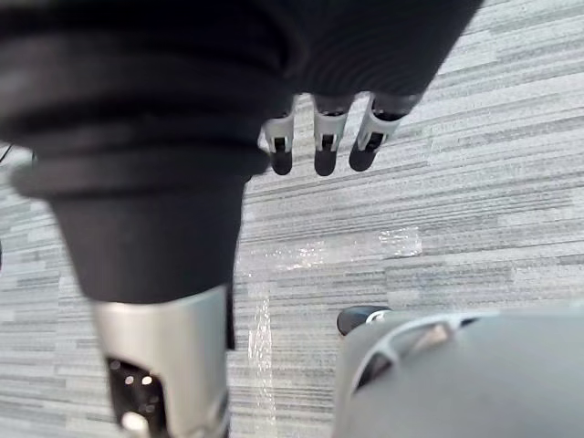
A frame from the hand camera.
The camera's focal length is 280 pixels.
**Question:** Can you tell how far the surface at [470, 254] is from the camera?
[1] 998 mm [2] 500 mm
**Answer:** [2]

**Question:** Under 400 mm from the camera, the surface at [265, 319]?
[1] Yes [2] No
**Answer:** [2]

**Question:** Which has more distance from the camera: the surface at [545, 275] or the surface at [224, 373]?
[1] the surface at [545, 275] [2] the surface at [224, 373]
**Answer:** [1]

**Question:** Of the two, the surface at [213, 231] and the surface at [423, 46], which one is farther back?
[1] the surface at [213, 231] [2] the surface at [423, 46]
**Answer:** [2]

